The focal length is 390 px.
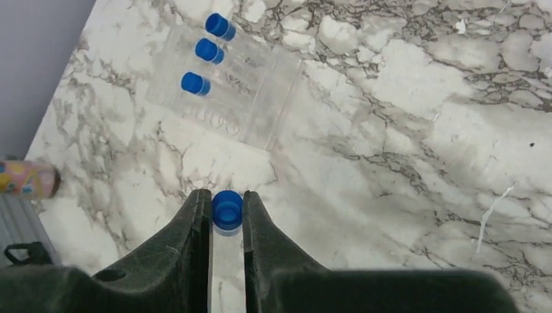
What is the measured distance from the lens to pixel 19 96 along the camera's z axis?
1.828 ft

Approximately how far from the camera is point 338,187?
0.902 ft

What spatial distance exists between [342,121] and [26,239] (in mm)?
475

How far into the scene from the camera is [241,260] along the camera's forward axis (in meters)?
0.309

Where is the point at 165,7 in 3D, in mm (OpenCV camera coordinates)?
(-123, -165, 424)

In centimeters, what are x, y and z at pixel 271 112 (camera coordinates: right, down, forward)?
(-0.4, -3.5, 31.7)

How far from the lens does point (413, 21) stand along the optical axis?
10.48 inches

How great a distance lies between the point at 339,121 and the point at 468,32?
9.6 cm

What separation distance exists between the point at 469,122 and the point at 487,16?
6.4 centimetres

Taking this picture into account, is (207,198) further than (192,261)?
Yes

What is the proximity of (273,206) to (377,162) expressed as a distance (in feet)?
0.278

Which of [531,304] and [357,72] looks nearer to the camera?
[531,304]

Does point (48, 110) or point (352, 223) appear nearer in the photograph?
point (352, 223)

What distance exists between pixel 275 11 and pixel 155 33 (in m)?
0.163

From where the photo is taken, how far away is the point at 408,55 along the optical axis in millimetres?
264

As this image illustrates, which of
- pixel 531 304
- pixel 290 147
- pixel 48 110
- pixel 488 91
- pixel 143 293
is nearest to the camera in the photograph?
pixel 143 293

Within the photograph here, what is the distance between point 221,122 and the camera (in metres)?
0.345

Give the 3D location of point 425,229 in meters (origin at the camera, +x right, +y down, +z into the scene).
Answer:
(0.087, 0.043, 0.240)

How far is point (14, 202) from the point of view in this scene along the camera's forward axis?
21.91 inches

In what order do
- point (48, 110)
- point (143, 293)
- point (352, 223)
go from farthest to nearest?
point (48, 110), point (352, 223), point (143, 293)

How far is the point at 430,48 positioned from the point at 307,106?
9.2 centimetres

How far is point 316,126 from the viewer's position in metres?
0.293

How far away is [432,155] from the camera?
0.804ft
